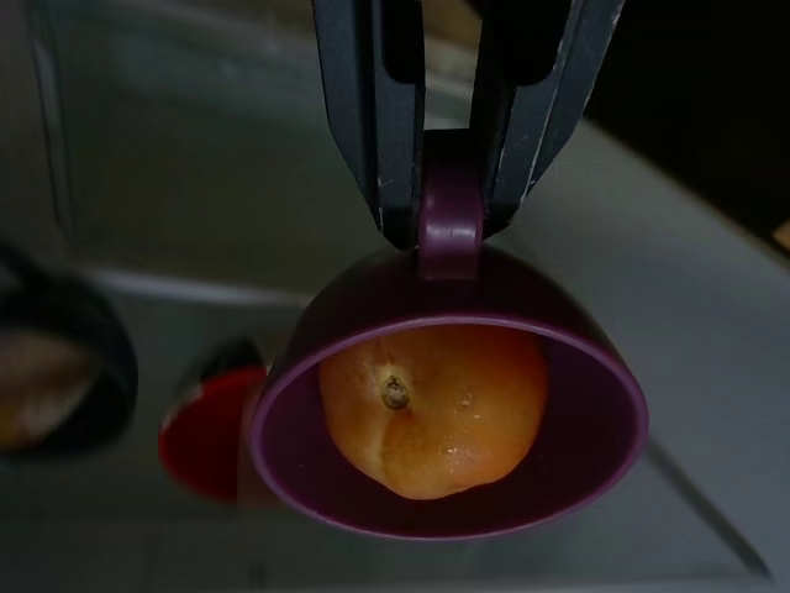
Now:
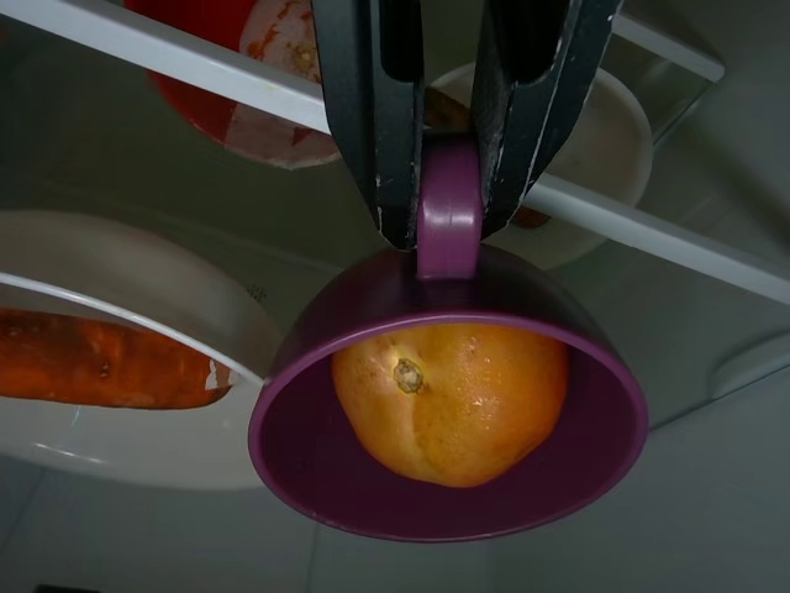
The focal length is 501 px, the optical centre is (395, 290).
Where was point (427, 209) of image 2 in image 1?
moved
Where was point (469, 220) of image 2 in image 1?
moved
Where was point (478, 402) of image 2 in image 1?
moved
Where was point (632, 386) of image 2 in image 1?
on the gripper
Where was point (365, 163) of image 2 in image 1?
on the gripper
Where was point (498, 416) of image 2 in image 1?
moved
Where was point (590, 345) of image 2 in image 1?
on the gripper
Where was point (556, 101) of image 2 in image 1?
on the gripper
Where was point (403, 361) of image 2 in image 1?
moved
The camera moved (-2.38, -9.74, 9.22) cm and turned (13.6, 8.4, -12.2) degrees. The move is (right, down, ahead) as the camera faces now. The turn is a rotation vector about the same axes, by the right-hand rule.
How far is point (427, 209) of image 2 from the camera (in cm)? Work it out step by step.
Same point in image 1: it moved, so can't triangulate
Depth ≈ 8.1 cm
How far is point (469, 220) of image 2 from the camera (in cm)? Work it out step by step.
Same point in image 1: it moved, so can't triangulate
Depth ≈ 8.1 cm
